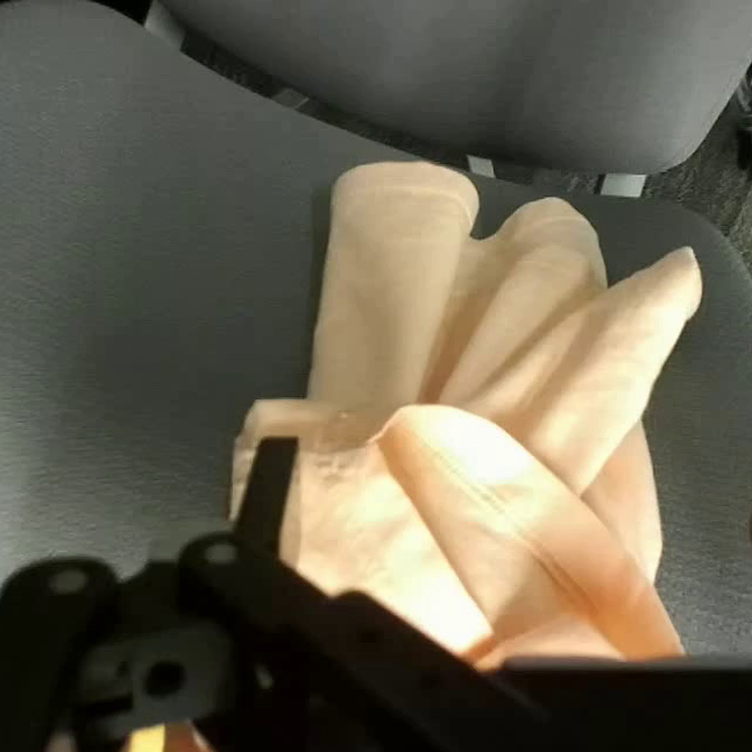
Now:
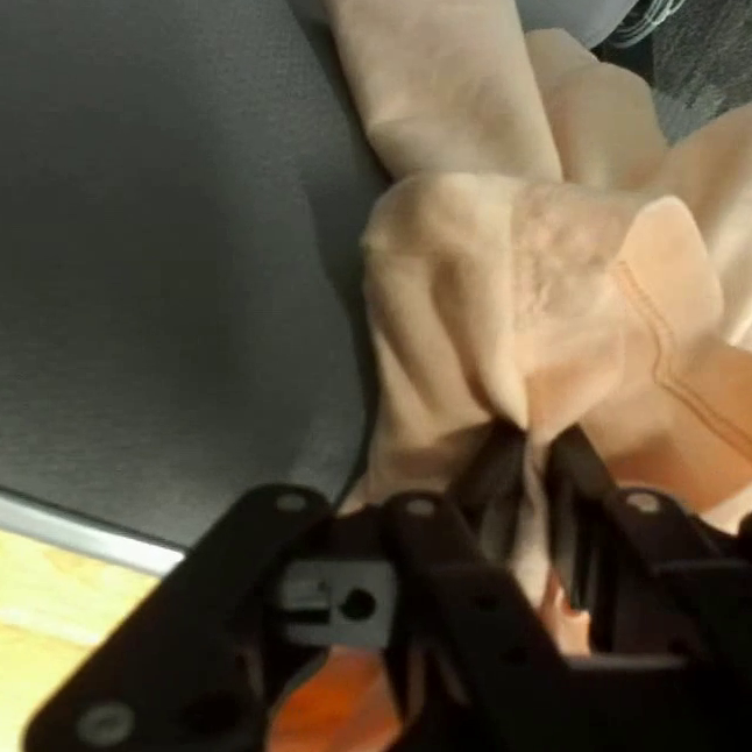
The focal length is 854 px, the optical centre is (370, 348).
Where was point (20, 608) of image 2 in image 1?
hidden
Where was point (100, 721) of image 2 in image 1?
on the gripper
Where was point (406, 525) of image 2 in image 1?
on the gripper
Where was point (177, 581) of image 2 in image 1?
on the gripper
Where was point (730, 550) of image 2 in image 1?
on the gripper
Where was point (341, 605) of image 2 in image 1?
on the gripper
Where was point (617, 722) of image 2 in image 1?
on the gripper
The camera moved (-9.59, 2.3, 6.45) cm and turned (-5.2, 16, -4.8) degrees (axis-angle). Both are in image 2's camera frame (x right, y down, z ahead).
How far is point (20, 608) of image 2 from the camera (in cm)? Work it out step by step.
In image 1: hidden, so can't triangulate
Depth ≈ 32.9 cm
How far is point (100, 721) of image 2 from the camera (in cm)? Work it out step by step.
In image 1: it moves with the camera, so can't triangulate
Depth ≈ 8.4 cm
